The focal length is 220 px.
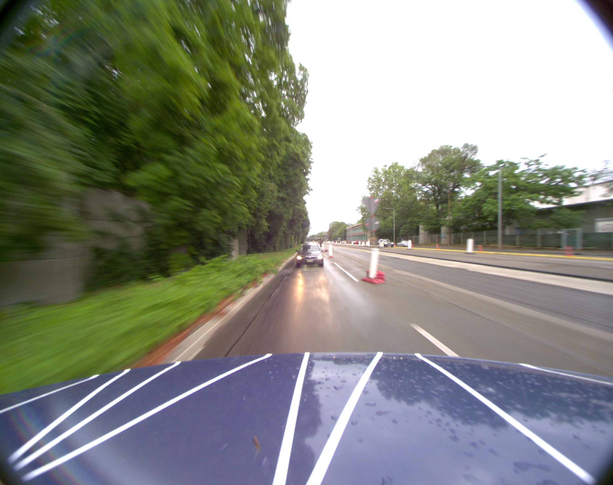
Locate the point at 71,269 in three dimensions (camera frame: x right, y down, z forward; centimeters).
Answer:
(-742, 77, 676)

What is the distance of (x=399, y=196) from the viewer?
227 ft

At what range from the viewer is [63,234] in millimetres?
4154

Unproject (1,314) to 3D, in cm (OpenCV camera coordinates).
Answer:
(-838, 189, 589)

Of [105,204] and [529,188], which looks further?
[529,188]

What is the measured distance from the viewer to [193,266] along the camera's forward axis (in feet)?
37.8

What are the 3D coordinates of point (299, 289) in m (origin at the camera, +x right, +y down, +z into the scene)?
(-0.31, 1.60, 7.83)

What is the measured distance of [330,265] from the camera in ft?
51.2

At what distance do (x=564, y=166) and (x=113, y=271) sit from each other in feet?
144

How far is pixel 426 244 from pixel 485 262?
40342 mm

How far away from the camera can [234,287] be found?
6267mm

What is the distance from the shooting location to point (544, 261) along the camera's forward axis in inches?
506

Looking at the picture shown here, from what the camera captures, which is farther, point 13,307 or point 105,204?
point 105,204

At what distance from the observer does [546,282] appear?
775 centimetres

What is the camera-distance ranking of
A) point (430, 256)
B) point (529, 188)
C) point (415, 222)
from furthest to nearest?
point (415, 222) > point (529, 188) > point (430, 256)

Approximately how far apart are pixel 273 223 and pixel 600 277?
995 inches

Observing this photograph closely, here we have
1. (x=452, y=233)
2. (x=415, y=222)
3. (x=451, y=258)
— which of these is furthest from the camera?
(x=415, y=222)

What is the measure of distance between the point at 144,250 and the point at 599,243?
36127 mm

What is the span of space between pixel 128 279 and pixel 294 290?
25.7 ft

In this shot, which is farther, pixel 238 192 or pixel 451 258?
pixel 451 258

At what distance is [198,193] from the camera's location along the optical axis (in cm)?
772

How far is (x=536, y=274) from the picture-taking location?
29.2ft

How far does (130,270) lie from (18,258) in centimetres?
566
